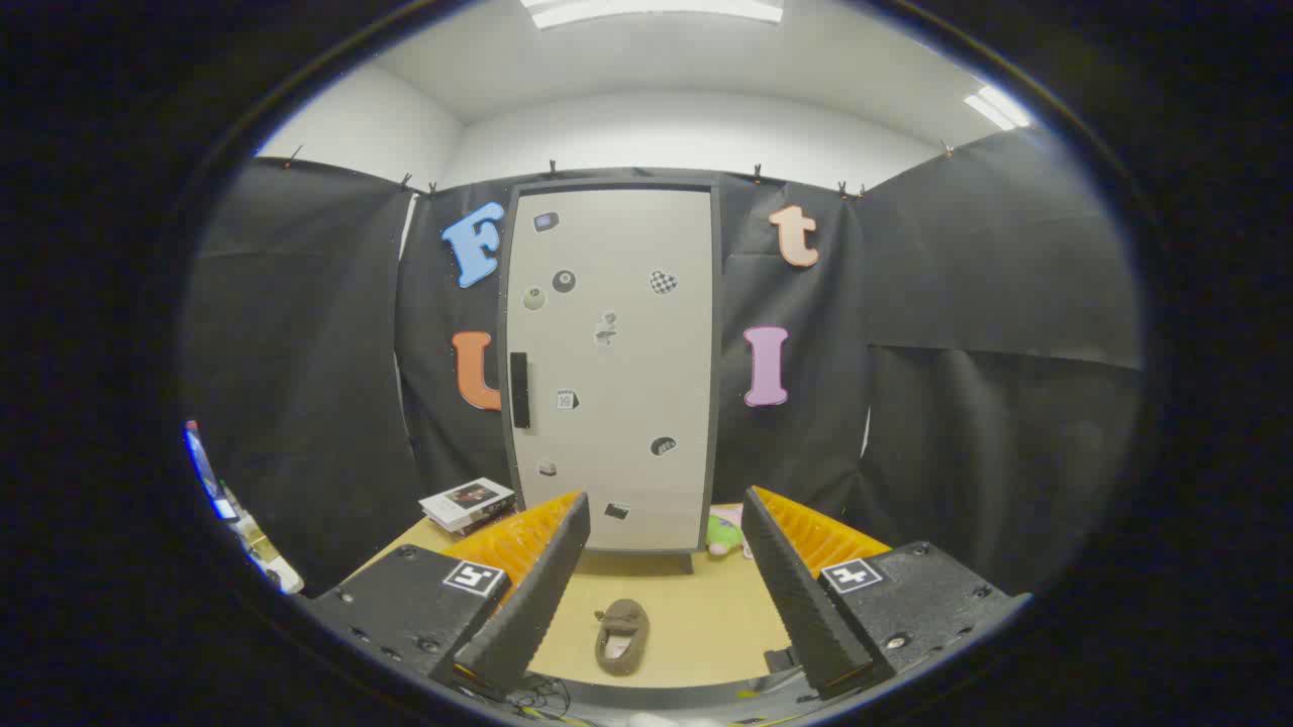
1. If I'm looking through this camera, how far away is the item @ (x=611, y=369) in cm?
53.4
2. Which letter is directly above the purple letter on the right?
The peach-coloured letter t is above the purple letter.
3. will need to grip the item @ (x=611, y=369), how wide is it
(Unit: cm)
37.5
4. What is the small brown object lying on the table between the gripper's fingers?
It is a brown slip-on shoe, like a moccasin.
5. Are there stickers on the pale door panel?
Yes, there are several stickers on the pale door panel.
